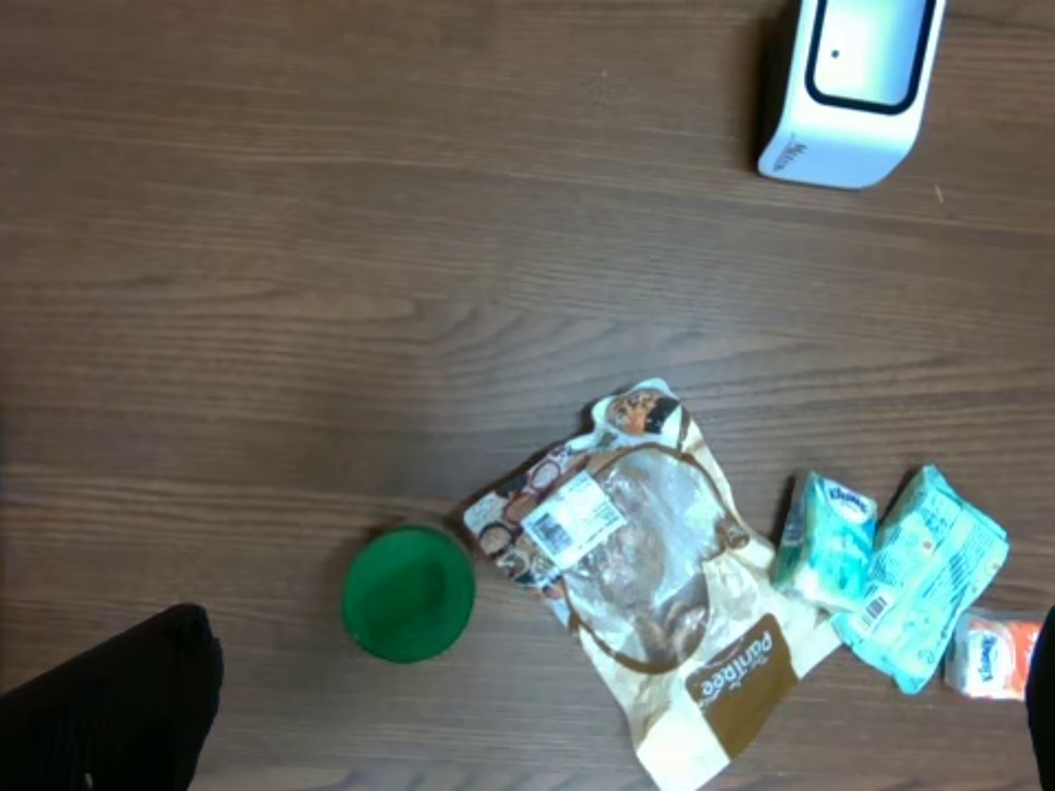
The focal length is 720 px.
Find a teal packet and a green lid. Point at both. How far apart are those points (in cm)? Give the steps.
Teal packet: at (827, 539), depth ~ 43.0 cm
Green lid: at (407, 594), depth ~ 35.6 cm
Offset across the image ~ 23.5 cm
Depth offset = 43.0 - 35.6 = 7.4 cm
Straight-line distance = sqrt(offset across the image**2 + depth offset**2) = sqrt(23.5**2 + 7.4**2) = 24.6 cm
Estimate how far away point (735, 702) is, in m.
0.43
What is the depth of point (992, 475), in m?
0.49
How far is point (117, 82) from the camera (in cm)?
43.8
